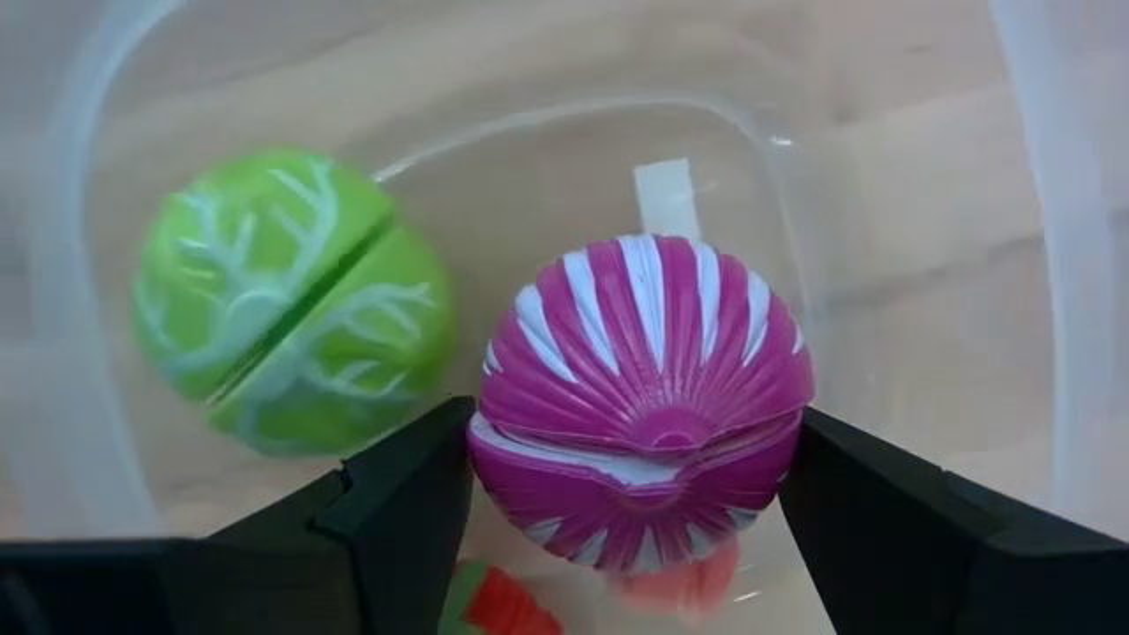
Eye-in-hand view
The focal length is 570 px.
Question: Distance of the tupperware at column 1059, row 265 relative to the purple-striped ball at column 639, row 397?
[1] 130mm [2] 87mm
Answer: [1] 130mm

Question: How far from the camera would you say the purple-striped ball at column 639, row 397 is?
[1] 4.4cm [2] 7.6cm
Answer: [2] 7.6cm

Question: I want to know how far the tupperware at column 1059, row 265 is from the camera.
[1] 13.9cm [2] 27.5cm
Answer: [1] 13.9cm

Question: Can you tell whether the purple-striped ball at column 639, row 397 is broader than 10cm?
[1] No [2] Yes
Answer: [1] No

